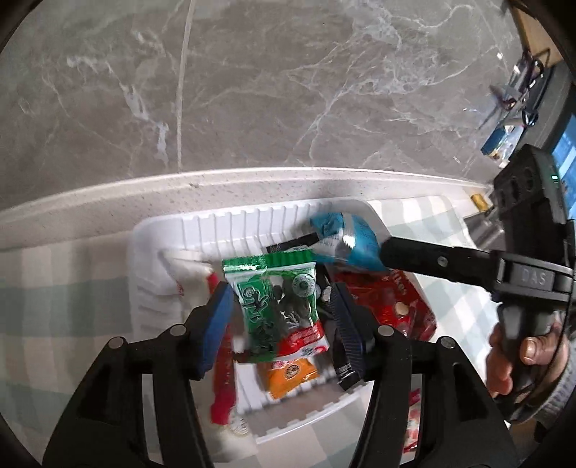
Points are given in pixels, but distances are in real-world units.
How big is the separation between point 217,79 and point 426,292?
1.110 feet

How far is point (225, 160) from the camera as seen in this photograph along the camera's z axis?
0.192m

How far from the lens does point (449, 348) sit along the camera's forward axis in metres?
0.056

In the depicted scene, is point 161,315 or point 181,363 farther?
point 161,315

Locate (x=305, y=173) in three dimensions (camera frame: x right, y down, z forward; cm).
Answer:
(2.5, -6.4, 23.4)

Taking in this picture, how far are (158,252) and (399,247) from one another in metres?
0.202

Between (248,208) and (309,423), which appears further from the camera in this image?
(248,208)

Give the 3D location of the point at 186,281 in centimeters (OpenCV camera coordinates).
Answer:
(-7.7, 3.9, 16.5)

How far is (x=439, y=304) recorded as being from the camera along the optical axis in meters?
0.250

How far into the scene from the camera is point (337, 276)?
20.1cm

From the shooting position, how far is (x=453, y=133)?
0.885 feet

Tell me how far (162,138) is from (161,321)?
149 millimetres

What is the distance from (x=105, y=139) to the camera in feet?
0.396

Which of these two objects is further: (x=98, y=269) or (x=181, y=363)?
(x=98, y=269)

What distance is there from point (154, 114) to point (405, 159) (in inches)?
12.84

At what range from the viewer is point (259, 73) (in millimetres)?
133

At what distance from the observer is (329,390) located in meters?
0.147
